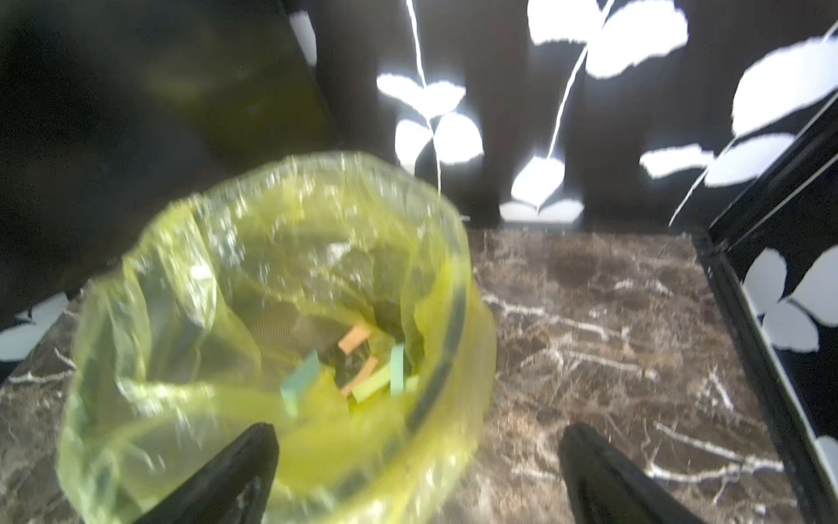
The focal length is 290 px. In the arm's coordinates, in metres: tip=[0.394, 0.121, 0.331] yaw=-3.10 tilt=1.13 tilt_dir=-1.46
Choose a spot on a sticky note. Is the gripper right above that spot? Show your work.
Sticky note: pixel (397, 355)
Where the gripper would land: (433, 459)
Gap right in the picture ≈ -0.063 m
Gap up in the picture ≈ 0.130 m
Picture right, in the arm's axes = (cos(yaw), sin(yaw)) = (cos(-3.10), sin(-3.10)) = (-0.999, -0.042)
Picture up, in the arm's axes = (-sin(yaw), cos(yaw)) = (0.042, -0.999)
Move = gap right * picture right + gap up * picture up = -0.063 * (-0.999, -0.042) + 0.130 * (0.042, -0.999) = (0.068, -0.127) m
New position = tip + move = (0.394, 0.121) + (0.068, -0.127) = (0.462, -0.006) m
Length of the move = sqrt(0.068^2 + (-0.127)^2) = 0.144 m
Lined up (within 0.02 m)? 0.144 >= 0.02, so no
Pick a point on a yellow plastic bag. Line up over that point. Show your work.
Yellow plastic bag: pixel (321, 244)
Where the gripper would land: (433, 459)
Gap right in the picture ≈ -0.116 m
Gap up in the picture ≈ 0.186 m
Picture right, in the arm's axes = (cos(yaw), sin(yaw)) = (cos(-3.10), sin(-3.10)) = (-0.999, -0.042)
Picture up, in the arm's axes = (-sin(yaw), cos(yaw)) = (0.042, -0.999)
Move = gap right * picture right + gap up * picture up = -0.116 * (-0.999, -0.042) + 0.186 * (0.042, -0.999) = (0.124, -0.181) m
New position = tip + move = (0.394, 0.121) + (0.124, -0.181) = (0.518, -0.060) m
Length of the move = sqrt(0.124^2 + (-0.181)^2) = 0.219 m
Already lined up (within 0.02 m)? 0.219 >= 0.02, so no
